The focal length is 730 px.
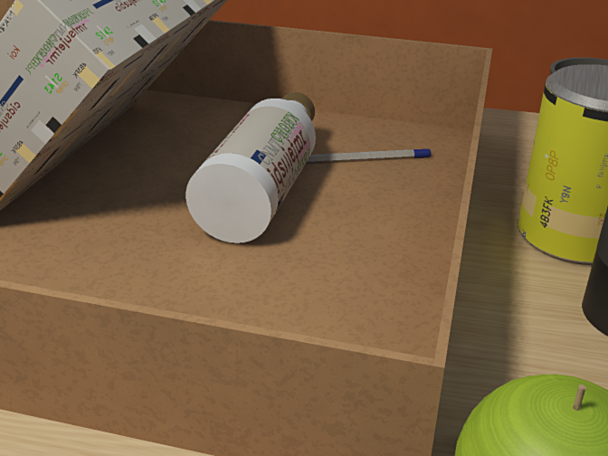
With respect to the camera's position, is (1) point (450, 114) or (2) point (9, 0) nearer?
(1) point (450, 114)

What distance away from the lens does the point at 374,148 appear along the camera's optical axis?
0.599 meters

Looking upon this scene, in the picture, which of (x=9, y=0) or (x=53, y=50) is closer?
(x=53, y=50)

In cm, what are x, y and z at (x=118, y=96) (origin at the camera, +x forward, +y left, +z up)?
(52.1, 13.1, 9.3)

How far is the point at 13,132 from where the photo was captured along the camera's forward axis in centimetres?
43.2

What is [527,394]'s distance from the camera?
0.267m

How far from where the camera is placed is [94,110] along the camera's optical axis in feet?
1.576

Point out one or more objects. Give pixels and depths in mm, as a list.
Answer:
- can (576, 158): 428 mm
- bottle (252, 169): 444 mm
- pencil (368, 156): 575 mm

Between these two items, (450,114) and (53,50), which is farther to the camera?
(450,114)

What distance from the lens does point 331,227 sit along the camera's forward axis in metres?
0.492

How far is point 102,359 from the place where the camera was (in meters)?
0.316

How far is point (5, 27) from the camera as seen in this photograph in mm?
397

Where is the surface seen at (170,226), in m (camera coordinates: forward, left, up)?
(0.490, 0.089, 0.001)

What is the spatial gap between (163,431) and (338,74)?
0.397 meters

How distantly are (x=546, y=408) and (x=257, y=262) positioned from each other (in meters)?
0.232

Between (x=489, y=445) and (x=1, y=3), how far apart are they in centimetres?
62.9

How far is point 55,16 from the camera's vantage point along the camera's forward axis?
387mm

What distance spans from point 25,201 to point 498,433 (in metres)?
0.378
